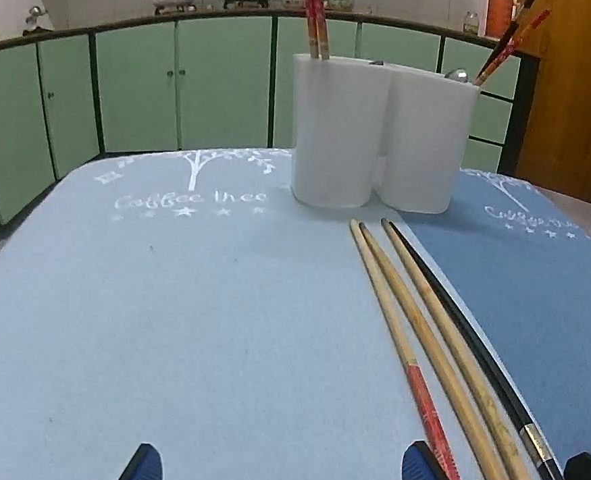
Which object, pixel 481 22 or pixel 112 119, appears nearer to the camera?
pixel 481 22

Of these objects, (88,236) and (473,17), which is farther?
(473,17)

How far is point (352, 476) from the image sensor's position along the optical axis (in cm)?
13.4

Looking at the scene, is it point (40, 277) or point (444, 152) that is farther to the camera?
point (444, 152)

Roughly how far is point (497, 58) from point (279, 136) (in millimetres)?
1766

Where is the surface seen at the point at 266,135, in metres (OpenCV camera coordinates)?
(-0.138, -0.524, 2.008)

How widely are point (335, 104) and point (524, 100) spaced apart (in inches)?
72.47

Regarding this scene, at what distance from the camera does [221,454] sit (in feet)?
0.458

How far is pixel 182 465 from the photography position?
0.133 meters

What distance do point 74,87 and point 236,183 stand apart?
1896mm

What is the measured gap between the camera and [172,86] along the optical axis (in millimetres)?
1933

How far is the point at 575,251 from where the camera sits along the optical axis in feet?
1.113

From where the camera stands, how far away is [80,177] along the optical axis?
40.5cm

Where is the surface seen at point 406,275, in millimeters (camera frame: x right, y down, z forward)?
(73, 21, 264)

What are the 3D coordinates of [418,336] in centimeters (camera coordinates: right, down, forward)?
(6.5, 4.9, 20.8)

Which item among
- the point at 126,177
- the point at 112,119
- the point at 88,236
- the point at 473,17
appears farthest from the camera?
the point at 112,119

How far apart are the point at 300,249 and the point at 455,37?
1.800 metres

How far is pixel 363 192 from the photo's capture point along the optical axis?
0.351 meters

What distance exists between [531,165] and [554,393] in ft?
8.706

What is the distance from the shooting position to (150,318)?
0.683 feet

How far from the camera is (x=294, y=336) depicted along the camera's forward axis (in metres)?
0.204

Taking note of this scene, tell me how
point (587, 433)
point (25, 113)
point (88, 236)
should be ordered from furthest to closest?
point (25, 113) > point (88, 236) > point (587, 433)

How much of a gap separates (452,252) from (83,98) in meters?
2.125
